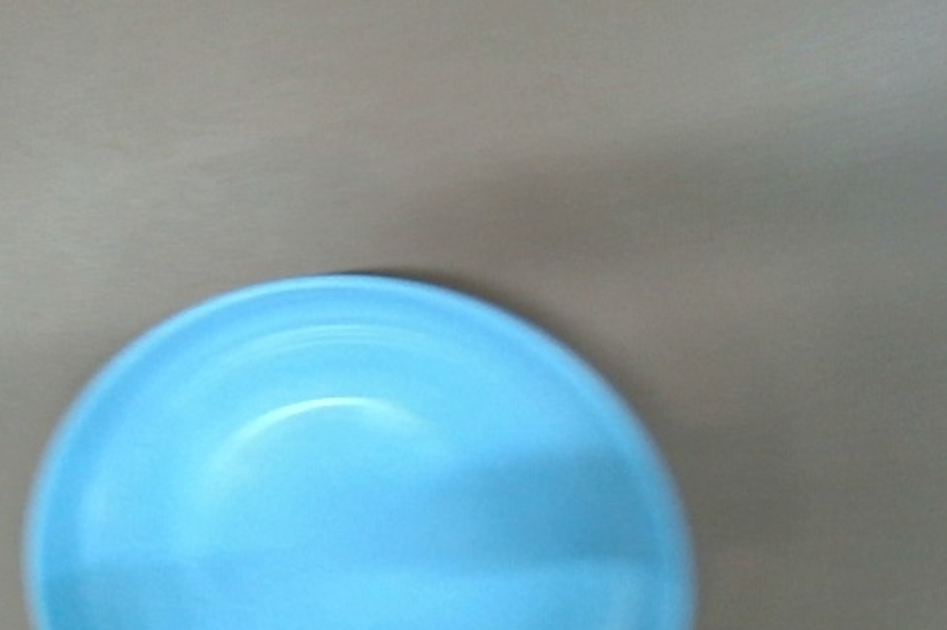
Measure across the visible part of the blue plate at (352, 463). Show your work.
Actual size ≈ 19.1 cm
Edge pixels: (31, 512), (683, 528)
Size in the image = sqrt((683 - 31)^2 + (528 - 512)^2) = 652 px
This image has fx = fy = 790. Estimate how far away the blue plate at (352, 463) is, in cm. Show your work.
Distance = focal length * actual size / size in the image = 790 * 19.1 / 652 = 23.1 cm
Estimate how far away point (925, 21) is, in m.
0.208
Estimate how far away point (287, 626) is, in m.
0.264
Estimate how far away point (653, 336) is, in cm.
23.4
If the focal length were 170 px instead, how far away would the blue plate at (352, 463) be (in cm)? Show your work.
Distance = focal length * actual size / size in the image = 170 * 19.1 / 652 = 5.0 cm
